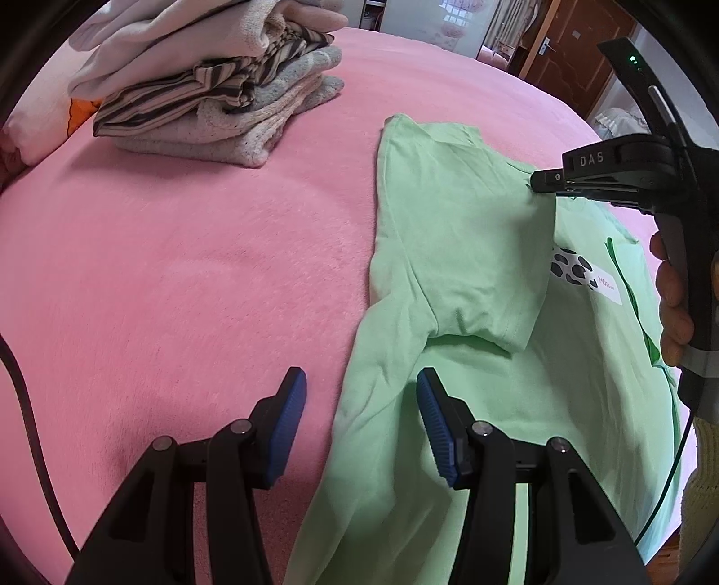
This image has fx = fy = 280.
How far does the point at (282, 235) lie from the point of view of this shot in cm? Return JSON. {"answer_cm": 16.2}
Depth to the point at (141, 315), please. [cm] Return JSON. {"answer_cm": 11.8}
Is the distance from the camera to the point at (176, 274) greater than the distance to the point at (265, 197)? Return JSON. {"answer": false}
